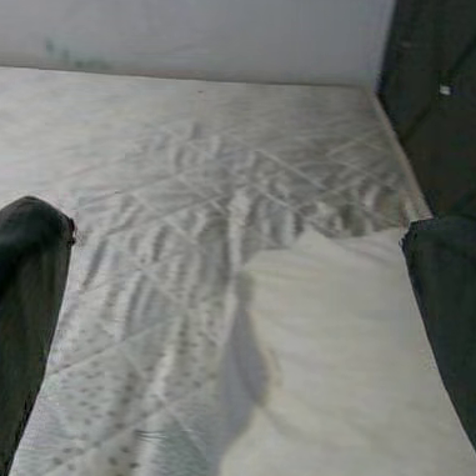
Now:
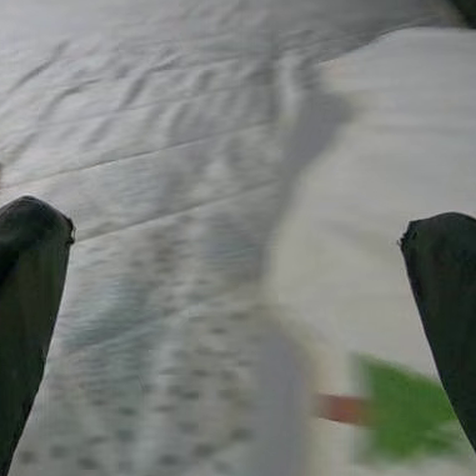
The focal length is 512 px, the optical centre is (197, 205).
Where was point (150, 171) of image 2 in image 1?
[107, 376]
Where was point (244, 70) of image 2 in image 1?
[197, 223]
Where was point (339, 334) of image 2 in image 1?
out of view
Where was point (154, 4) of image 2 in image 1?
[113, 138]
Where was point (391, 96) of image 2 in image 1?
[299, 375]
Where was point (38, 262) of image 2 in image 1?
on the gripper
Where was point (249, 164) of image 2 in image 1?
[198, 355]
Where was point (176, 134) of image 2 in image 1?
[132, 321]
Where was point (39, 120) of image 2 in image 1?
hidden
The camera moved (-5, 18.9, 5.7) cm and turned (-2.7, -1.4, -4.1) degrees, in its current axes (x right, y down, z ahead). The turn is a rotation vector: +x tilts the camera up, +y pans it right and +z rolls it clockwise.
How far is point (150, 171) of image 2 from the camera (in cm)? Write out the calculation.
Same point in image 1: (107, 376)
Lens distortion: small
With the camera's turn undone = (107, 376) rotated by (2.7, 1.4, 4.1) degrees = (110, 343)
Disparity in y = 343 - 171 = 172 px
Pixels from centre = 343 - 205 = 138 px
Depth = (focal length · move down - pixels from centre · move ahead) / disparity = (512 · 18.9 - 138 · 5.7) / 172 = (9676.8 - 786.6) / 172 = 8890.2 / 172 = 51.7 cm
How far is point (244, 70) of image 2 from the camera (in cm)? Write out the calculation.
Same point in image 1: (197, 223)
Lens distortion: small
With the camera's turn undone = (197, 223) rotated by (2.7, 1.4, 4.1) degrees = (209, 199)
Disparity in y = 199 - 70 = 129 px
Pixels from centre = 199 - 205 = -6 px
Depth = (focal length · move down - pixels from centre · move ahead) / disparity = (512 · 18.9 - (-6) · 5.7) / 129 = (9676.8 - (-34.2)) / 129 = 9711 / 129 = 75.3 cm
